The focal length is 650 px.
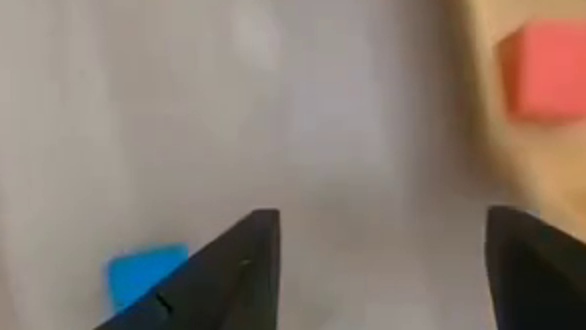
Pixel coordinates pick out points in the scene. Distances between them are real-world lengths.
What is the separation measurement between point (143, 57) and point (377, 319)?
125 millimetres

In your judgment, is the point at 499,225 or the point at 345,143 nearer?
the point at 499,225

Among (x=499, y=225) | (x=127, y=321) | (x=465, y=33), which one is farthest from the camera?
(x=465, y=33)

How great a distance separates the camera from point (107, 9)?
23.3 cm

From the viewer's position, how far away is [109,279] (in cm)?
22.1

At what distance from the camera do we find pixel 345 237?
0.762 feet

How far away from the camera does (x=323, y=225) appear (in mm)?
232

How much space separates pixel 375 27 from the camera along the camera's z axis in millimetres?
234

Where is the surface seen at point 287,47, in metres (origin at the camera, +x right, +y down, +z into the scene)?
(-0.002, -0.043, 0.234)

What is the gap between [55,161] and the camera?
23.2 centimetres

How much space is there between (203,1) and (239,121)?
0.046 m

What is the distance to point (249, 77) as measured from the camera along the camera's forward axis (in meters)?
0.233

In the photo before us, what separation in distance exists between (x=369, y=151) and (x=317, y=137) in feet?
0.063

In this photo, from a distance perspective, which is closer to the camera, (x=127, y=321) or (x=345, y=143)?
(x=127, y=321)

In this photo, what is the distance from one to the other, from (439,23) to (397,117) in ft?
0.126

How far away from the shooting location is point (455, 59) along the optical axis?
0.234 metres

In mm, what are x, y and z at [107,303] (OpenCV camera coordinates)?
(-64, 48, 231)

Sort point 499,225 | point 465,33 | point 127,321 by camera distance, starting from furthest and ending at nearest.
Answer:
point 465,33
point 499,225
point 127,321

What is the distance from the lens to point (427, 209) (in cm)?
23.3

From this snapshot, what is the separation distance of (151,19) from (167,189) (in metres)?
0.061

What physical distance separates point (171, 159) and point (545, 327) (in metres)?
0.170

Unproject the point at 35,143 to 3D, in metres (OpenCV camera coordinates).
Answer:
(-0.091, -0.008, 0.232)
